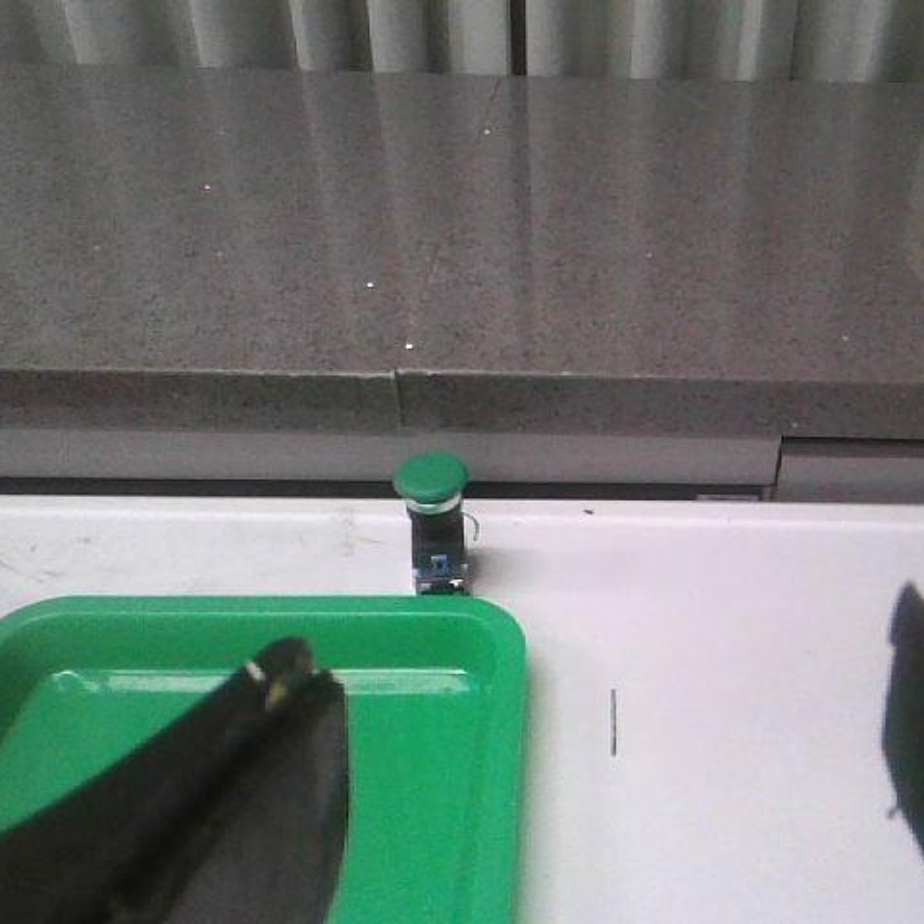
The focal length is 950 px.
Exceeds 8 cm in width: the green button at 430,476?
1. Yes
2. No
2. No
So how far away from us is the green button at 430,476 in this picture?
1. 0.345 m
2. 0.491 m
2. 0.491 m
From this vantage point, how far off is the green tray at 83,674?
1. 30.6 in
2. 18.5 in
2. 18.5 in
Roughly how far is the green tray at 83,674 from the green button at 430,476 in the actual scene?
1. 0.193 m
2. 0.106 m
1. 0.193 m
